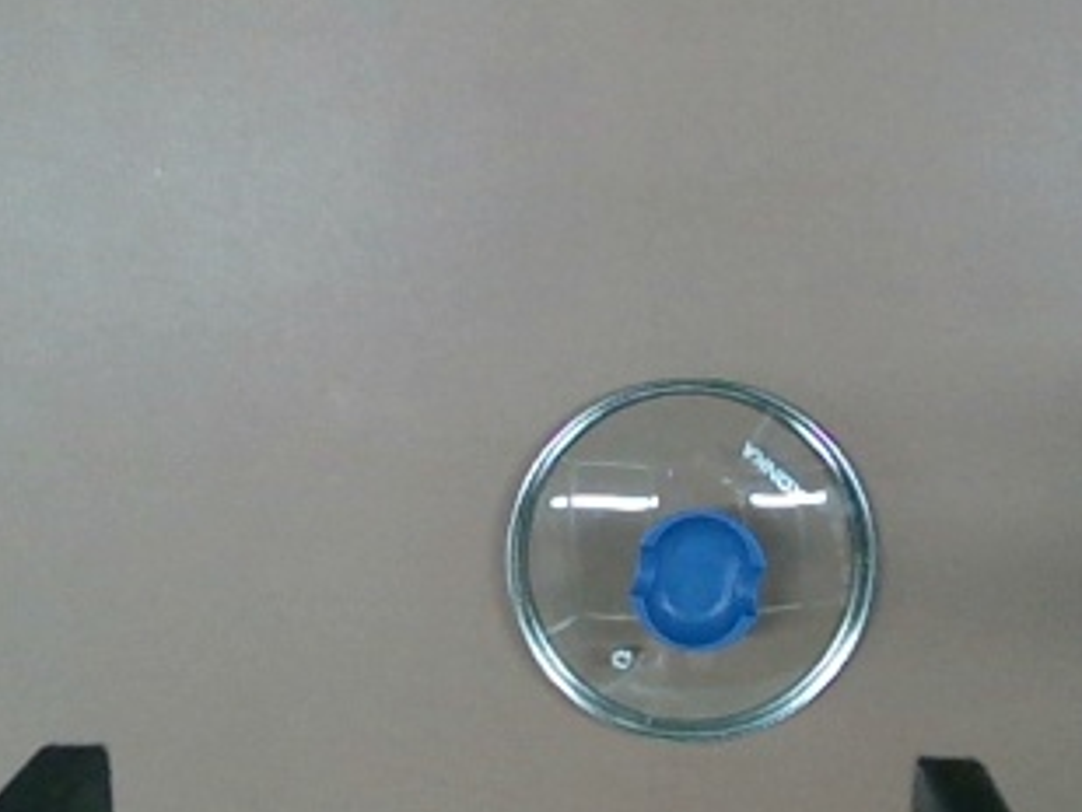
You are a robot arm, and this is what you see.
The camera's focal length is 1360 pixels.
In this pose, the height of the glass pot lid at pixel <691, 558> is 2.1 inches.
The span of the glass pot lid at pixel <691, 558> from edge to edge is 6.9 inches.
